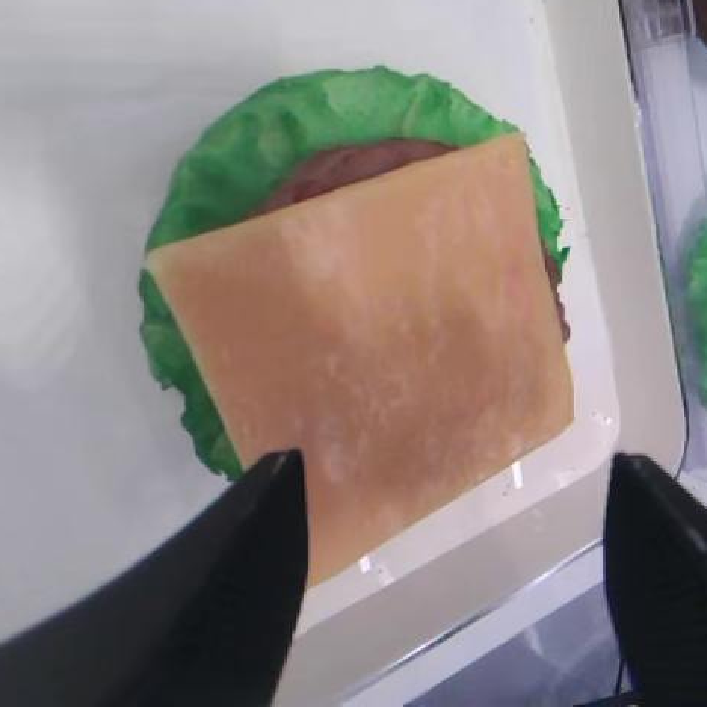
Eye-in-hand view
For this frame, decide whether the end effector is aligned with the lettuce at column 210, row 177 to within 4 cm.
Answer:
no
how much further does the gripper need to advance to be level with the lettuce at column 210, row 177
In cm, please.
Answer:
Roughly 7.0 cm ahead of the tips.
